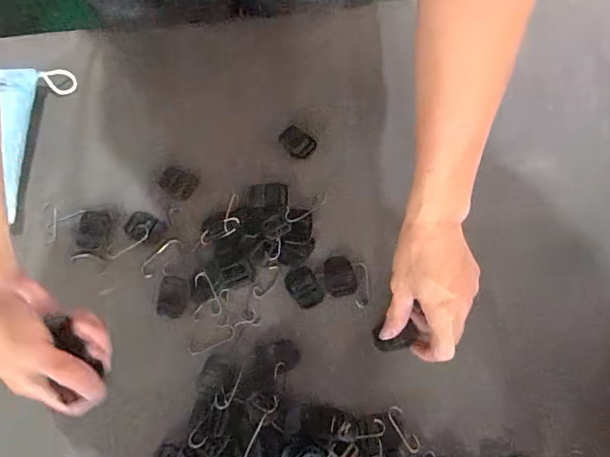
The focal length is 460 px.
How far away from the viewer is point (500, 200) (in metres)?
0.45

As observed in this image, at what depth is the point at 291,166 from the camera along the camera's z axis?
1.543ft

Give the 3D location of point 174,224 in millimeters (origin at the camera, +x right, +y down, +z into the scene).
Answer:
(-126, -4, 452)

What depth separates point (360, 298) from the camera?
425 millimetres

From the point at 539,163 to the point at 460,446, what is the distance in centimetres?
28.8

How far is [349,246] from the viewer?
0.44m

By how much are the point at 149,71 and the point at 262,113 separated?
13.0 centimetres

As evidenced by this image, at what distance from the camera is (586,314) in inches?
16.47

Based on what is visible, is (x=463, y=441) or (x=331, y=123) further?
(x=331, y=123)

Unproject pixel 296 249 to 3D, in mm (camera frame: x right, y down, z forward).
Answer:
(-8, 21, 439)

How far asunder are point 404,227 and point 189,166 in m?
0.23

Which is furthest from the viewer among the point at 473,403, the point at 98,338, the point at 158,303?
the point at 158,303

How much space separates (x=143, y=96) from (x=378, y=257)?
11.81 inches

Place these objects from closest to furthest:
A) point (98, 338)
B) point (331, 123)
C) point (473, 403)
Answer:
point (98, 338) → point (473, 403) → point (331, 123)

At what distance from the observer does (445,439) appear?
38.0cm

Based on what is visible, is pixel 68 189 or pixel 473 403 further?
pixel 68 189

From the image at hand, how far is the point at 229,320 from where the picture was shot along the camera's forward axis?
0.42 metres

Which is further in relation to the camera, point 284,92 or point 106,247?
point 284,92

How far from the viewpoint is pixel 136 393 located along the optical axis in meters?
0.40

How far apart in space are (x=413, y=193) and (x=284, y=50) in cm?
25.0

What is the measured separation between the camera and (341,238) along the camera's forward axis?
444mm

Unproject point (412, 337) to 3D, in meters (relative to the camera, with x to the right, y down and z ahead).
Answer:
(0.098, 0.099, 0.405)

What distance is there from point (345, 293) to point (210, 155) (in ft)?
0.65
